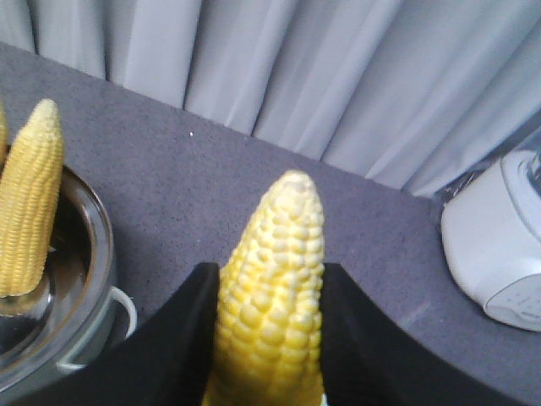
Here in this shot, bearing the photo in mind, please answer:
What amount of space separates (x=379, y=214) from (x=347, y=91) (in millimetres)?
197

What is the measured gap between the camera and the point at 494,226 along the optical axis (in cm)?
54.2

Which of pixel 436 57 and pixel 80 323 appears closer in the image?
pixel 80 323

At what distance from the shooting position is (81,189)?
15.42 inches

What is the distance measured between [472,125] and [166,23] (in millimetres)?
467

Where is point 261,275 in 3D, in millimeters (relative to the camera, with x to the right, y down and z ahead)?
(-1, 21, 102)

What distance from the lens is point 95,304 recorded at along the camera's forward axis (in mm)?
333

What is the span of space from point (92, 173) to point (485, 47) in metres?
0.523

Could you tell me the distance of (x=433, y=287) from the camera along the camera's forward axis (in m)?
0.589

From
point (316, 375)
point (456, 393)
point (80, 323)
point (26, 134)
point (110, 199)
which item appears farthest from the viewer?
point (110, 199)

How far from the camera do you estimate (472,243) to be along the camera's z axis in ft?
1.876

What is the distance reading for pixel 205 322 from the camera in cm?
8.8

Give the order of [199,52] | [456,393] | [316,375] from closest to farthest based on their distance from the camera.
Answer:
[456,393] → [316,375] → [199,52]

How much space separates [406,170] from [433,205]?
75mm

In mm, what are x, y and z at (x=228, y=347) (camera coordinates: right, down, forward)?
(-7, 28, 75)

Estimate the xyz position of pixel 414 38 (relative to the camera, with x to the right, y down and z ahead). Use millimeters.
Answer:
(193, -199, 550)

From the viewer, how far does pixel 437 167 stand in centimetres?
68.6

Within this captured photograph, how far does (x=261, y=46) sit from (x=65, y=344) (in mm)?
433

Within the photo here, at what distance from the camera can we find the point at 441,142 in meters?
0.653

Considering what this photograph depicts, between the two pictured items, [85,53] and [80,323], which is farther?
[85,53]

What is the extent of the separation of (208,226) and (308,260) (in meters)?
0.463

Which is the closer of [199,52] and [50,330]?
[50,330]

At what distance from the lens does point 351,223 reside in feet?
2.074
